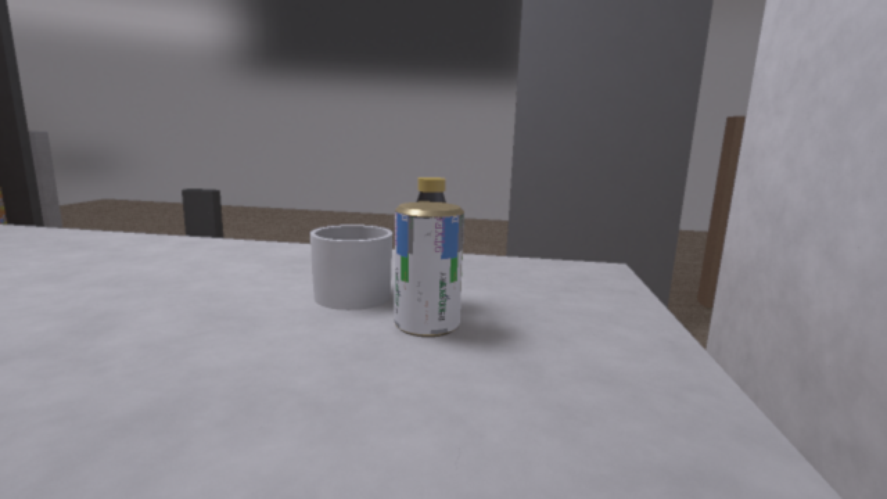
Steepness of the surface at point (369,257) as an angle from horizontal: 90°
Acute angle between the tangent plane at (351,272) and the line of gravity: 1°
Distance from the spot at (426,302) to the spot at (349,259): 11.0 cm
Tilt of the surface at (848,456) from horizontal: 90°
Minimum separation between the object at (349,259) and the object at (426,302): 4.2 cm
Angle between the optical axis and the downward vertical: 77°
